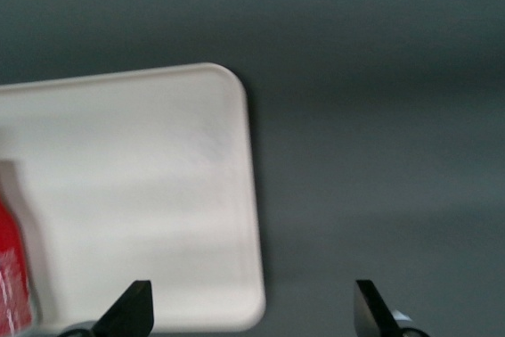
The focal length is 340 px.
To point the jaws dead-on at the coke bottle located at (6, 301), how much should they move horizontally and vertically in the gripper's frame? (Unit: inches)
10.2 left and 4.1 down
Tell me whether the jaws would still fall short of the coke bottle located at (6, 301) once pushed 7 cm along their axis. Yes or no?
Yes.
